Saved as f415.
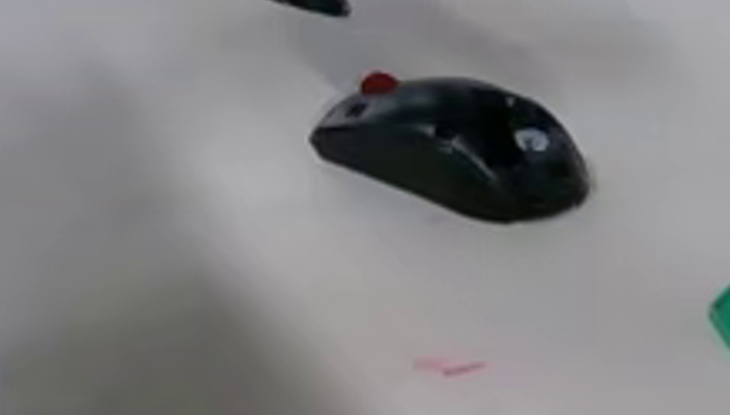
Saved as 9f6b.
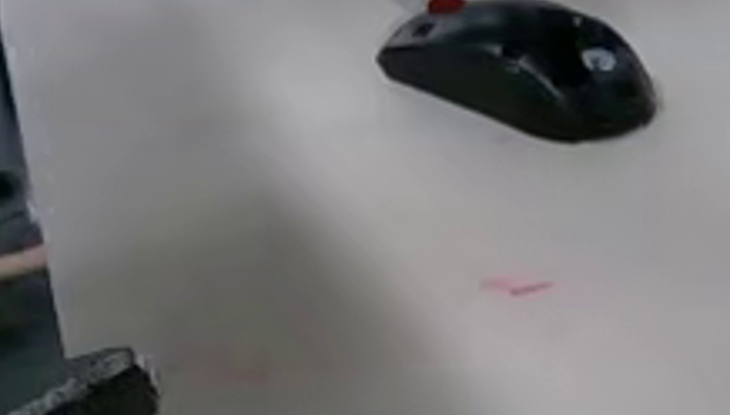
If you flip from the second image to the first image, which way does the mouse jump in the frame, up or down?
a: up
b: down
b
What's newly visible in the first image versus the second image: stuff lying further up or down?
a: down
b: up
b
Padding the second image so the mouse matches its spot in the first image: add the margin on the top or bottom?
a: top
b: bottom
a
